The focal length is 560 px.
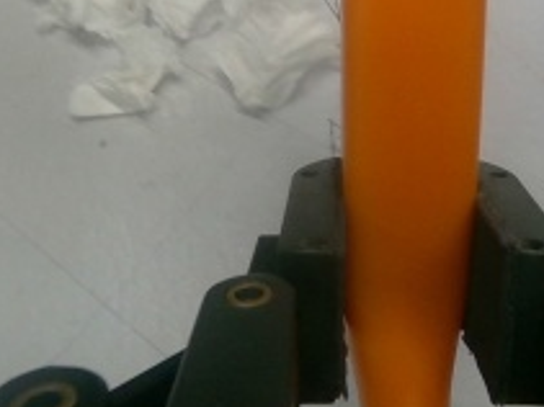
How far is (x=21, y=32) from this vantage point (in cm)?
27.2

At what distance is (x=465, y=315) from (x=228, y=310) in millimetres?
44

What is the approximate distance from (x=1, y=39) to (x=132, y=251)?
135mm

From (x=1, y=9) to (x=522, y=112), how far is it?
24.4 centimetres

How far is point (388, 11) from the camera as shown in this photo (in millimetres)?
79

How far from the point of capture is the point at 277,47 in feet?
0.772

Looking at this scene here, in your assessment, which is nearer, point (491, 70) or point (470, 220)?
point (470, 220)

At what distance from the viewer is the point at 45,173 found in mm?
234

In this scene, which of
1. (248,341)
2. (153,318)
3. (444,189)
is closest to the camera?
(248,341)

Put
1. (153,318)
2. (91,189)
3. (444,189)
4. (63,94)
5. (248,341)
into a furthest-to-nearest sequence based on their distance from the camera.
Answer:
(63,94) → (91,189) → (153,318) → (444,189) → (248,341)

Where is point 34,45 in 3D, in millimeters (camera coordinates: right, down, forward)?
(-106, -72, 266)

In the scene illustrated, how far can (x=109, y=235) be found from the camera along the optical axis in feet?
0.702

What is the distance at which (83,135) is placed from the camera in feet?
0.781

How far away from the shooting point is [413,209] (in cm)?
8.6

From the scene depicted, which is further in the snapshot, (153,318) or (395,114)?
(153,318)

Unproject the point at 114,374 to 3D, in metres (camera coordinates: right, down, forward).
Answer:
(-0.050, 0.055, 0.192)

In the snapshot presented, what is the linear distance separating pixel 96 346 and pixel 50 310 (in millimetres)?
23

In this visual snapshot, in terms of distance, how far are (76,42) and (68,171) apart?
67 mm

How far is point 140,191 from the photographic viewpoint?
219 mm

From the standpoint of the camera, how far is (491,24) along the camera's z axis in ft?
0.715

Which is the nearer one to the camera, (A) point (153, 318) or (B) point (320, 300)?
(B) point (320, 300)

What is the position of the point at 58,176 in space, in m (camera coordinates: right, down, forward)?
(-0.082, -0.011, 0.231)

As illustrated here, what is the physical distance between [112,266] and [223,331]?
0.494 ft
